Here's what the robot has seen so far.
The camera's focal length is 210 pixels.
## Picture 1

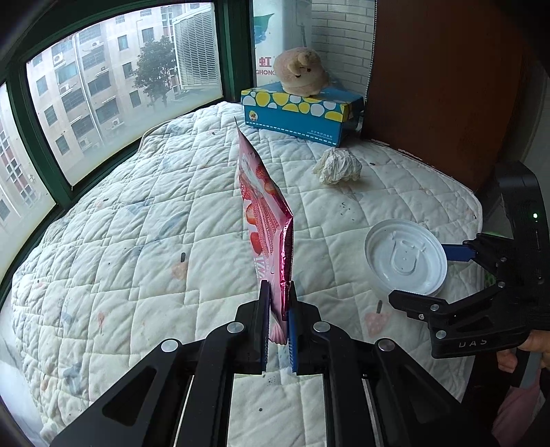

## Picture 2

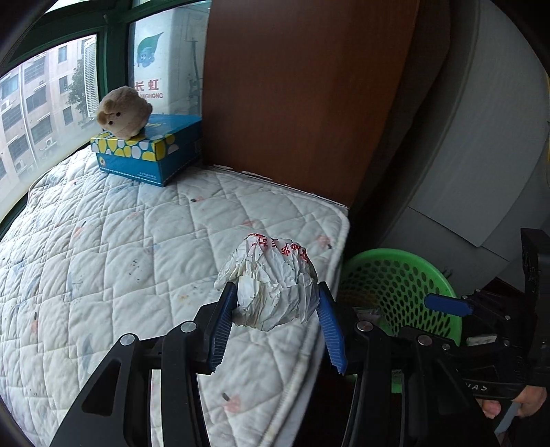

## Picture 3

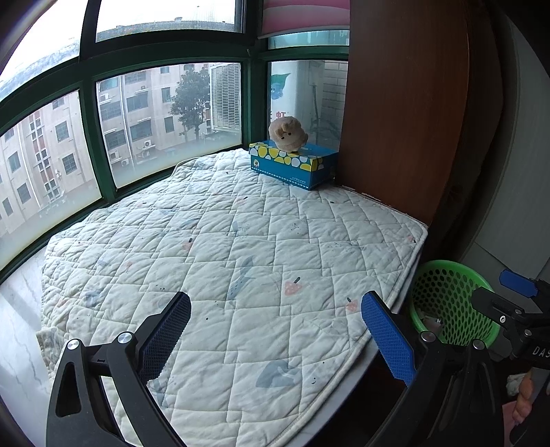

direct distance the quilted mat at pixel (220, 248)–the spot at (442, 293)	58 cm
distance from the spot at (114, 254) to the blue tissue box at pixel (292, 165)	47 cm
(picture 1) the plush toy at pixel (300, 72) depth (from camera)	26 cm
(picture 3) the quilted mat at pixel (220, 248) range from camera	37 cm
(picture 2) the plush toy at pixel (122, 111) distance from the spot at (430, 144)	69 cm
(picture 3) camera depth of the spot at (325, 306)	28 cm
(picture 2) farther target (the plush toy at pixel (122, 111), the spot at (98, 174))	the spot at (98, 174)
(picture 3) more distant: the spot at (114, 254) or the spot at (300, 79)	the spot at (300, 79)
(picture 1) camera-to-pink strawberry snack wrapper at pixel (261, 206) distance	11 cm
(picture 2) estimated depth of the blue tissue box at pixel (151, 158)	28 cm
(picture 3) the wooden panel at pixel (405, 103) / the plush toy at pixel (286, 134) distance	30 cm
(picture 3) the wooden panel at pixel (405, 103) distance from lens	34 cm
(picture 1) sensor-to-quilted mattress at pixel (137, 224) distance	26 cm
